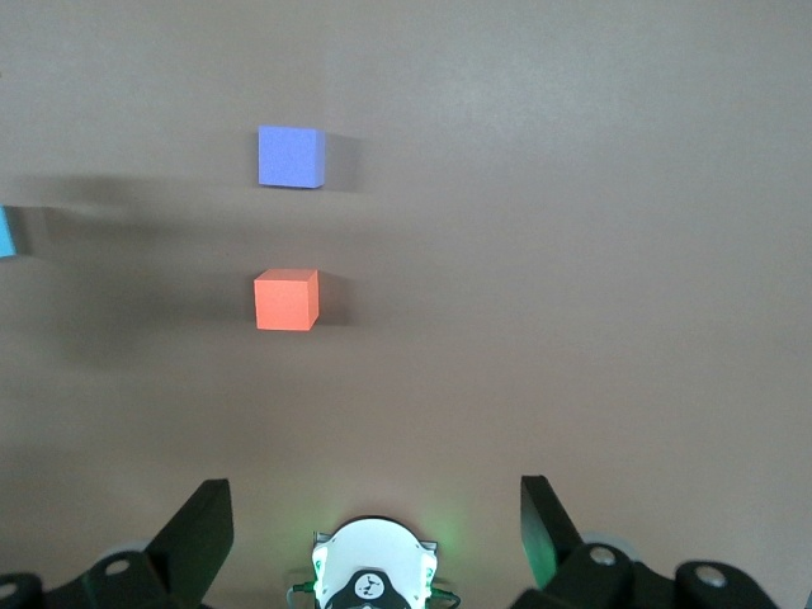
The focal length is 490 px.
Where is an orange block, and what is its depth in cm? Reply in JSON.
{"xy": [286, 301], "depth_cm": 56.3}
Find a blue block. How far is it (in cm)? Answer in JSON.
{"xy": [6, 232], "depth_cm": 57.1}
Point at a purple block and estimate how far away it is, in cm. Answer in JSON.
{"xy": [291, 156], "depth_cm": 51.4}
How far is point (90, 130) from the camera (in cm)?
56.8
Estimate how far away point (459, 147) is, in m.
0.567
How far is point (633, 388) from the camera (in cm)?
65.7
